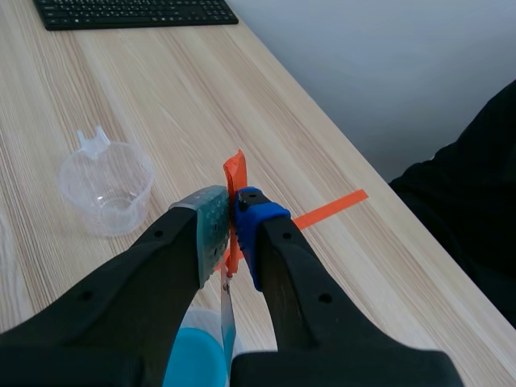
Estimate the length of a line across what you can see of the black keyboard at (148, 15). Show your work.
True span ≈ 40.4 cm
Endpoints: (40, 15), (234, 15)
Span in the image = 234 - 40 = 194 px
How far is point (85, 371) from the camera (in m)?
0.042
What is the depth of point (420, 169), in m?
0.844
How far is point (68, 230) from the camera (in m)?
0.376
